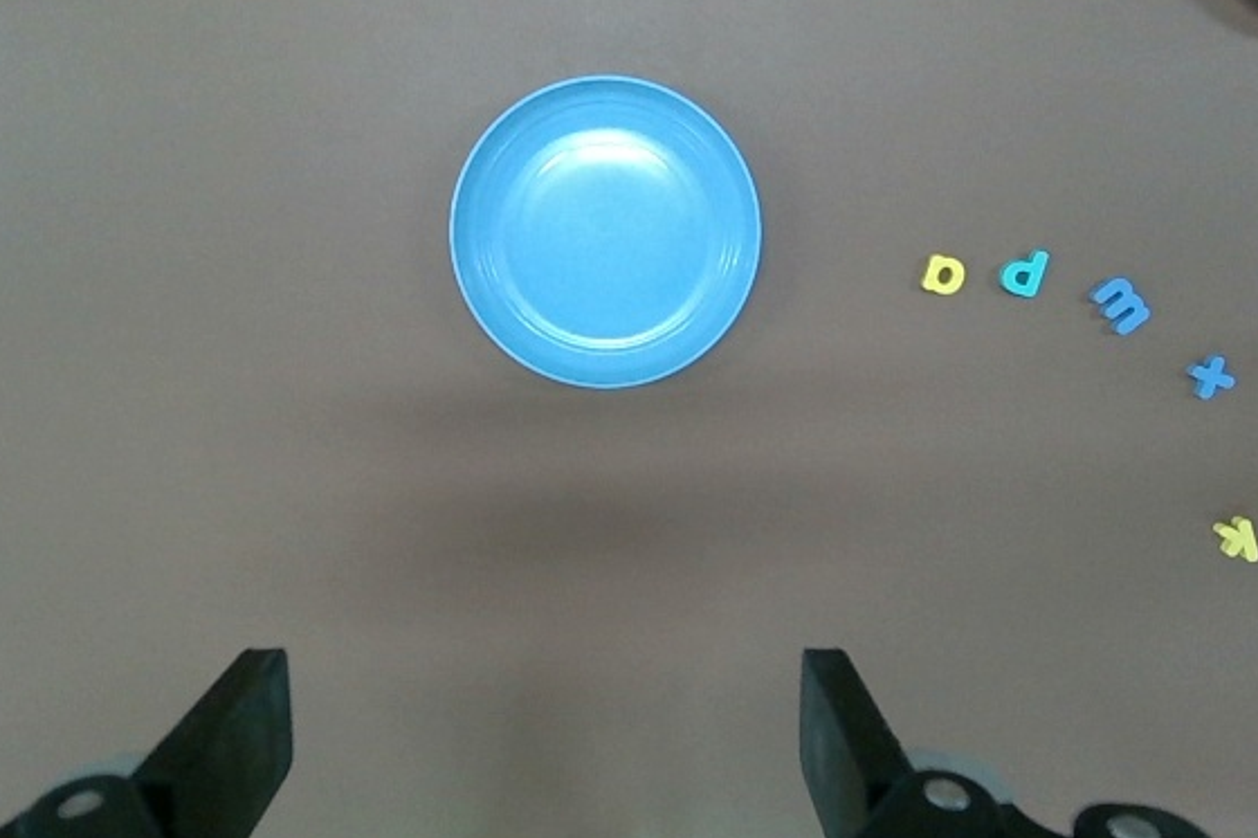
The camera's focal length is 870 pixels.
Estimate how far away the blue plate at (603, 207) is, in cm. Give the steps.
Actual size ≈ 19.6 cm
Edges: (605, 77), (605, 387)
Size in the image = 387 - 77 = 310 px
Depth = focal length · actual size / size in the image = 870 · 19.6 / 310 = 55.0 cm
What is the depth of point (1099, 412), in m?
0.592
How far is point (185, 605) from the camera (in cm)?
62.3
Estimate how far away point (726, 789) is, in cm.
64.4
